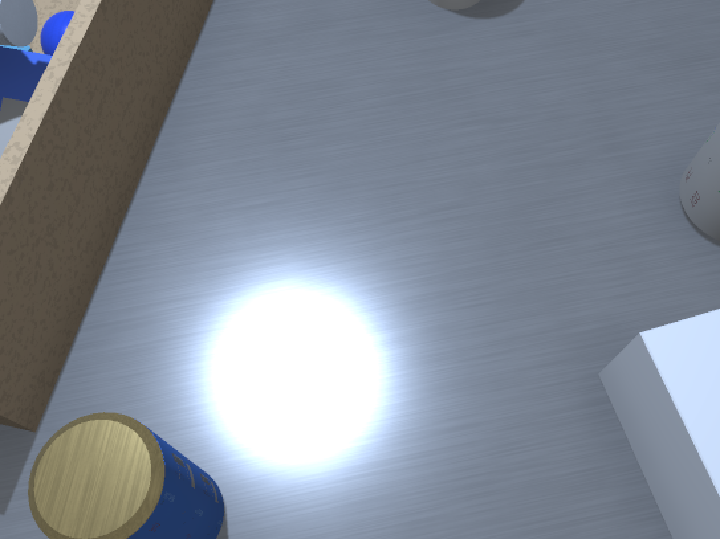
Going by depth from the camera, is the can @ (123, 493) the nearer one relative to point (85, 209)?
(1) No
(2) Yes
(2) Yes

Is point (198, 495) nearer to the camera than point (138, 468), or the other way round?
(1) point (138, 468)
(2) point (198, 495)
(1) point (138, 468)

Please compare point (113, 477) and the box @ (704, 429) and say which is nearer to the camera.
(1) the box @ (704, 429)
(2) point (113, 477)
(2) point (113, 477)

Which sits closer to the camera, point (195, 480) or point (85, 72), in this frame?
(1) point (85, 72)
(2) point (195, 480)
(2) point (195, 480)

